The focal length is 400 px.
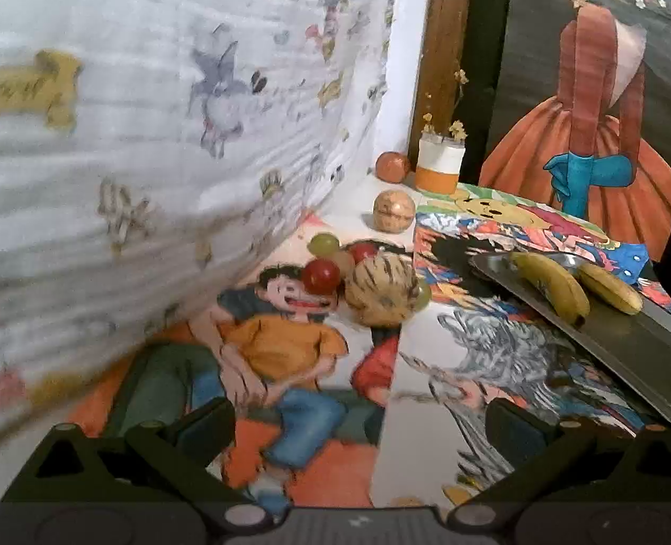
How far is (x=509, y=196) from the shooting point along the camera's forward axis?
71.1 centimetres

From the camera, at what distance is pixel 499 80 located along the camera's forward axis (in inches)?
32.07

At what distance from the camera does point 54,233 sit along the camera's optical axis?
116 millimetres

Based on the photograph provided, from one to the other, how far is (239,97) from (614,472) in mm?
232

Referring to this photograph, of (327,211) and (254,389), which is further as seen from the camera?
(327,211)

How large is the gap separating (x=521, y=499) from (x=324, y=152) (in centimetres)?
35.8

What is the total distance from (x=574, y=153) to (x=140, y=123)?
0.987m

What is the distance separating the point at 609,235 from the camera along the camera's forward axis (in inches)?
33.98

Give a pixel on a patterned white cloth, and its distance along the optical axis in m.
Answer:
[118,124], 0.132 m

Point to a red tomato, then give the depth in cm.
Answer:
(322, 277), 30.2 cm

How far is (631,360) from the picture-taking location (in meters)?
0.262

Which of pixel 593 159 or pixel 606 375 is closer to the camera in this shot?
pixel 606 375

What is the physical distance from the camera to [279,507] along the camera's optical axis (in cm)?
14.0

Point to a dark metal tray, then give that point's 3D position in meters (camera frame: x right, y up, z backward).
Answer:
[663, 362], at (0.301, -0.076, -0.260)

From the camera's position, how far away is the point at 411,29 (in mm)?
649

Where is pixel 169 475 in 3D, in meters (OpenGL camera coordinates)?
(-0.034, -0.040, -0.067)

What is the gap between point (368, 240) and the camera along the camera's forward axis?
0.439 m

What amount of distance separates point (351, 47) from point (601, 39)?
30.96 inches

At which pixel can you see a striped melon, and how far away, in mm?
(383, 289), 257 mm

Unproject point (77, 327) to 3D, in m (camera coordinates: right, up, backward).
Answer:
(-0.109, -0.021, -0.139)

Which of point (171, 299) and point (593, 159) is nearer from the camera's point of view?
point (171, 299)
